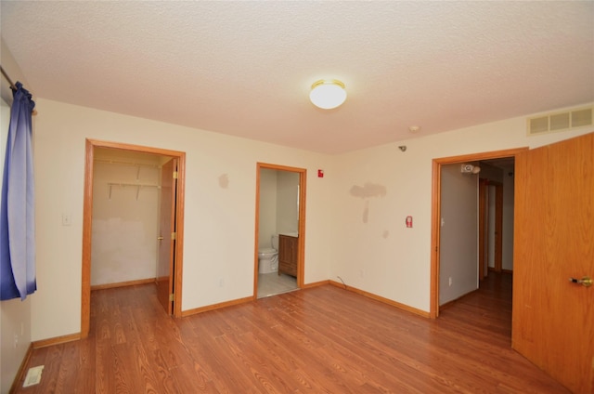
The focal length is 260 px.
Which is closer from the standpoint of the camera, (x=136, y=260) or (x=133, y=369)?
(x=133, y=369)

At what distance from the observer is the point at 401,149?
3.79m

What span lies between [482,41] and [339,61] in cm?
85

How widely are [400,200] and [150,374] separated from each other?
354cm

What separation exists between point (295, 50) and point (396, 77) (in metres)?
0.84

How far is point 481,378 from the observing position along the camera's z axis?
2.17 meters

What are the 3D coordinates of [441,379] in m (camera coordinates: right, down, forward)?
(1.22, 1.54, 2.16)

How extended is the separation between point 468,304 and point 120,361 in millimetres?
4511

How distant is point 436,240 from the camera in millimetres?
3416

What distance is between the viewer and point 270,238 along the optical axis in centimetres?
616

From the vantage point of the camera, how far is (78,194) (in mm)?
2703

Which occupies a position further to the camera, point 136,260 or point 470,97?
point 136,260

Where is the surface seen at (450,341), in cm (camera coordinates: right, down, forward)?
(169, 158, 280)

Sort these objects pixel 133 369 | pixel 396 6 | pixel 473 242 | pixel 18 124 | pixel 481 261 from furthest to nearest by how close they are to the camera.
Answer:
pixel 481 261, pixel 473 242, pixel 133 369, pixel 18 124, pixel 396 6

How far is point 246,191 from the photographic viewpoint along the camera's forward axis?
387cm

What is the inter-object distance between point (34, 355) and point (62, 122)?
2266 mm

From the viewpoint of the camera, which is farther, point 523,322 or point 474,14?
point 523,322

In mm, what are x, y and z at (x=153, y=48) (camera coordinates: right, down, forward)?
(-933, -963, 1662)

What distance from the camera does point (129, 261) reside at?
4.44 metres

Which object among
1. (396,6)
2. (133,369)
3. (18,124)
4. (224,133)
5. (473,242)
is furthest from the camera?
(473,242)

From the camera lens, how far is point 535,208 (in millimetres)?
2477

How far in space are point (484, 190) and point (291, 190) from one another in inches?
158

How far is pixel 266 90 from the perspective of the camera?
2.22 metres
